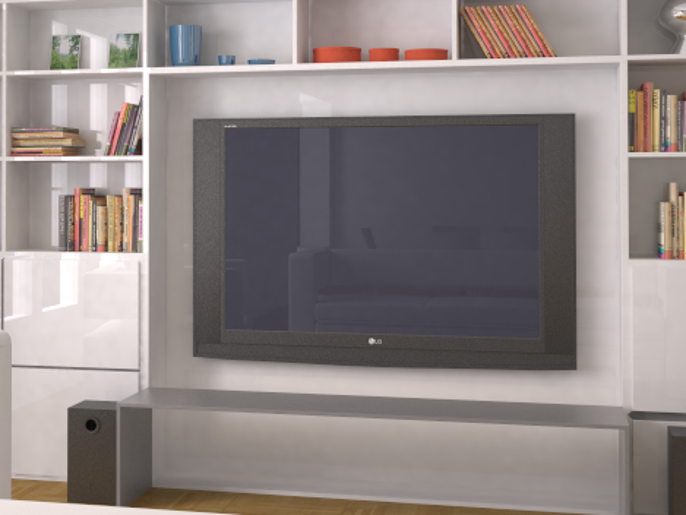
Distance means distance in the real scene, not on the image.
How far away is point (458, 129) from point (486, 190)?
286 millimetres

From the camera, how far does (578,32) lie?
5582 millimetres

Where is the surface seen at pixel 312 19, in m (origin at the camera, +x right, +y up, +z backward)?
(-0.13, 1.06, -5.75)

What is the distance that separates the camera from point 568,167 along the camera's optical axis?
18.2ft

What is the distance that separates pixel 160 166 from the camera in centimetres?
578

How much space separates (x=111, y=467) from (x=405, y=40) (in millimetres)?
2219

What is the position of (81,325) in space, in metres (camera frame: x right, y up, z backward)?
(-1.16, -0.30, -5.68)

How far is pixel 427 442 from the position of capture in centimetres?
577

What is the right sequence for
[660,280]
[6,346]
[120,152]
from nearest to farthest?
[6,346] < [660,280] < [120,152]

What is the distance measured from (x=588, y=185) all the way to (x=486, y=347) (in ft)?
2.66

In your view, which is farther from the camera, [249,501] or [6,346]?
[249,501]

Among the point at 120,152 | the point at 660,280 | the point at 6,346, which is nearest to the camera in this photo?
the point at 6,346

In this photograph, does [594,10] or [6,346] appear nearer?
[6,346]

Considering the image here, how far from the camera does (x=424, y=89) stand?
5692 millimetres

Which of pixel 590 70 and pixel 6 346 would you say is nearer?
pixel 6 346

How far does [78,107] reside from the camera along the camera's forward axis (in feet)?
19.5

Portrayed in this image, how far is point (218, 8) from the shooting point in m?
5.81

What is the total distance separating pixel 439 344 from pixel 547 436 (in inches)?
23.4

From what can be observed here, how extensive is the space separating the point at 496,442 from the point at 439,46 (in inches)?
67.8

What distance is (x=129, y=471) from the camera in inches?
211

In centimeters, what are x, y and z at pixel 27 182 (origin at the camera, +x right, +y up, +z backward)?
(-148, 35, -596)

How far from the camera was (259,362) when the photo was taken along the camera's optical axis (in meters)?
5.87

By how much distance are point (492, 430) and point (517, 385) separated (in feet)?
0.73
